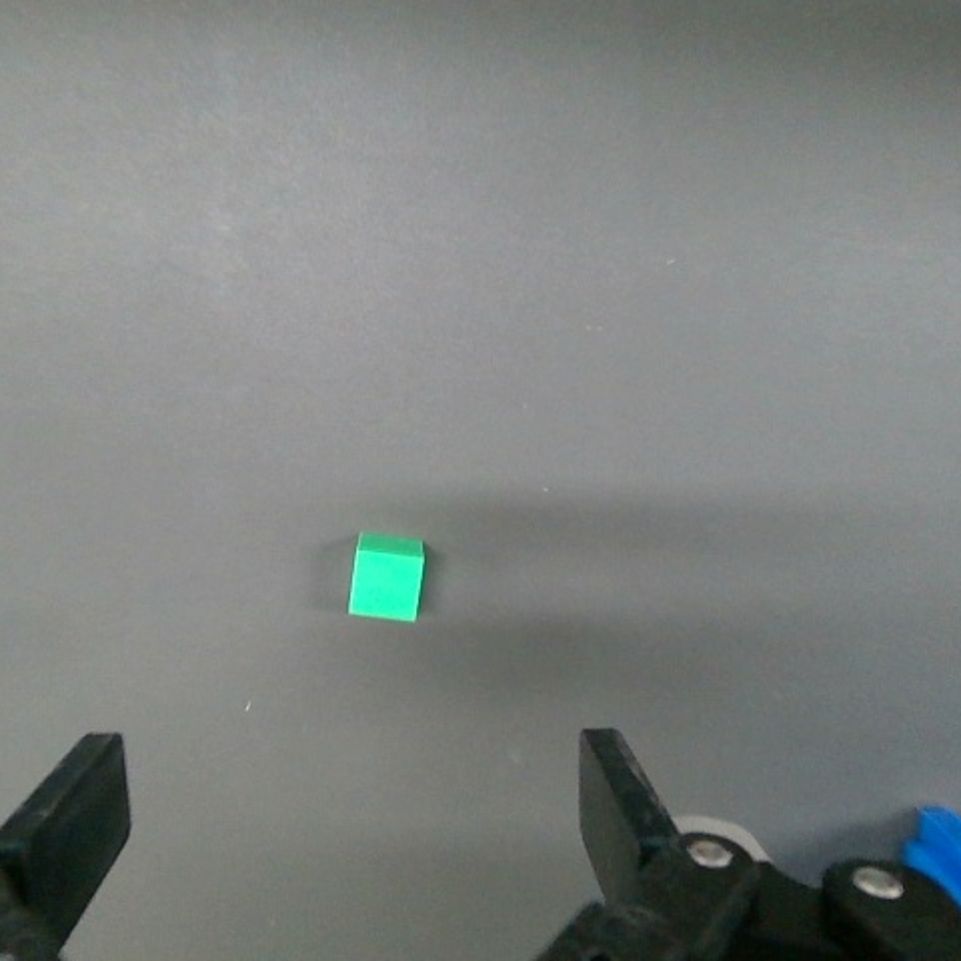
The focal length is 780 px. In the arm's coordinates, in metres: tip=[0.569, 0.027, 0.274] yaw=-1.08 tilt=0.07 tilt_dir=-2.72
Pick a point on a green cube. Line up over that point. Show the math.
Green cube: at (387, 561)
Where the gripper would land: (388, 523)
Gap right in the picture ~ 0.000 m
Gap up in the picture ~ -0.013 m
Picture right, in the arm's axes = (cos(yaw), sin(yaw)) = (cos(-1.08), sin(-1.08)) = (0.471, -0.882)
Picture up, in the arm's axes = (-sin(yaw), cos(yaw)) = (0.882, 0.471)
Move = gap right * picture right + gap up * picture up = 0.000 * (0.471, -0.882) + (-0.013) * (0.882, 0.471) = (-0.011, -0.006) m
Target = tip + move = (0.569, 0.027) + (-0.011, -0.006) = (0.558, 0.021) m
Length of the move = sqrt((-0.011)**2 + (-0.006)**2) = 0.013 m
Already lined up (within 0.02 m)? 0.013 < 0.02, so yes
